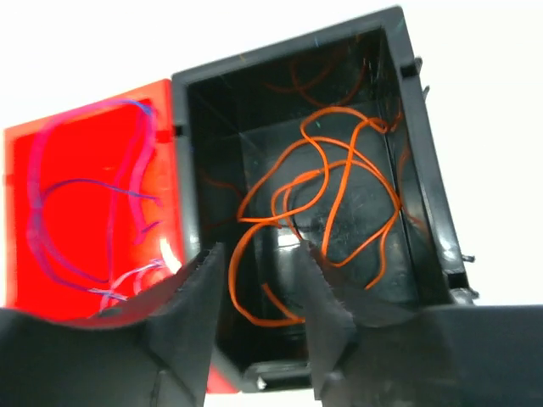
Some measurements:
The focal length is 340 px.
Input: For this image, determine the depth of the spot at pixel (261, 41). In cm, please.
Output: Close to 25.2 cm.
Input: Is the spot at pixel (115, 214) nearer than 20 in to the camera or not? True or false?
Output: True.
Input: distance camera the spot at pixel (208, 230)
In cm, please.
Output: It's 16.7 cm away.
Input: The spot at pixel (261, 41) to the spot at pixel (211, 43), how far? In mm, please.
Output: That's roughly 43 mm.
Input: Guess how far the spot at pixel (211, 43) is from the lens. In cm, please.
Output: Looks like 26.5 cm.
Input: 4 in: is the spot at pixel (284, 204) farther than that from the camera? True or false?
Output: True.
